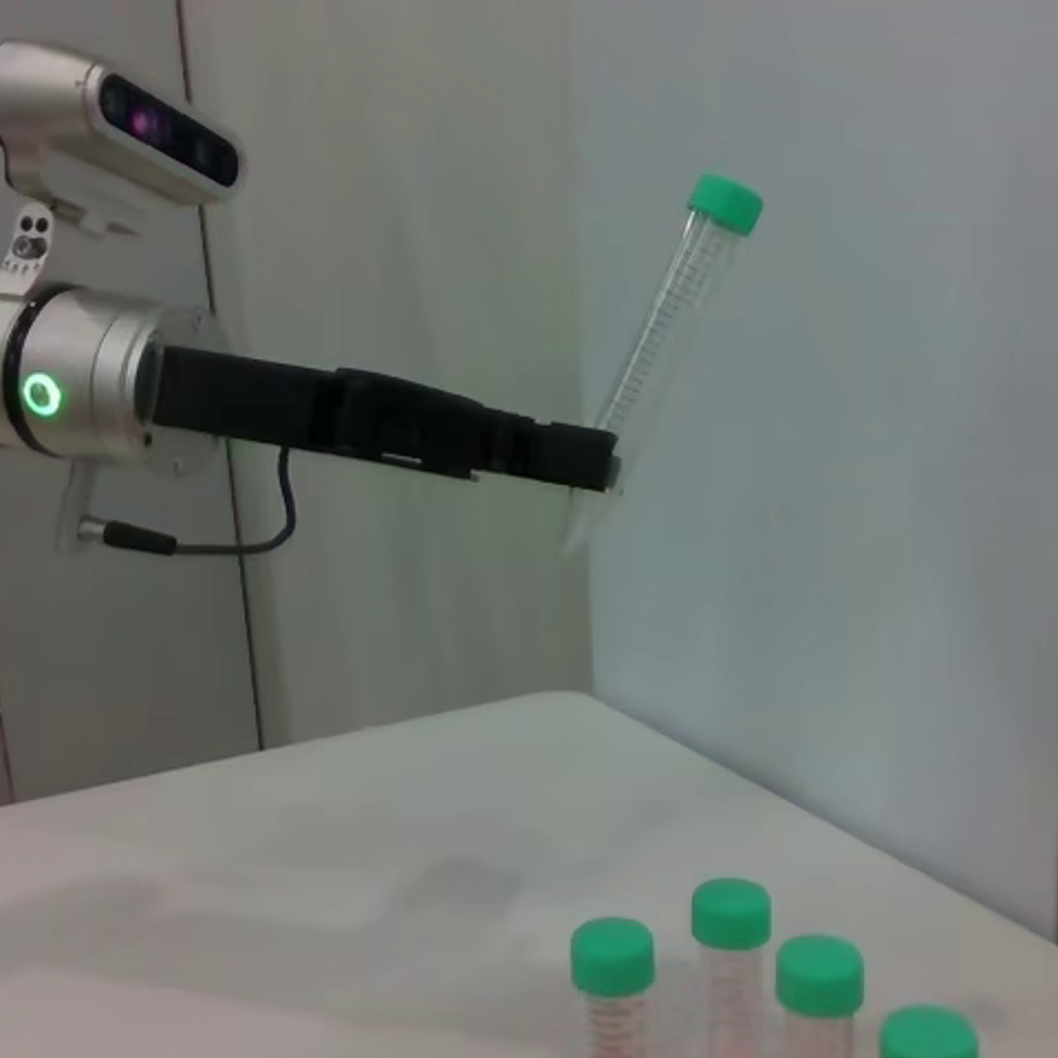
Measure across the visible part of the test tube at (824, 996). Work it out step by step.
Real span ≈ 2.0 cm
Endpoints: (776, 996), (862, 996)
Span in the image = 862 - 776 = 86 px
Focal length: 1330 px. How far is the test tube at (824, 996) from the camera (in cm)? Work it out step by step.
Depth = focal length × real span / span in the image = 1330 × 2.0 / 86 = 30.9 cm
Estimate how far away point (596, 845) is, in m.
0.688
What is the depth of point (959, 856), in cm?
62.9
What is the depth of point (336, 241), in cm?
165.0
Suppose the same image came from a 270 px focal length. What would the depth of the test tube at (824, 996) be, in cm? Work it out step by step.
Depth = focal length × real span / span in the image = 270 × 2.0 / 86 = 6.3 cm
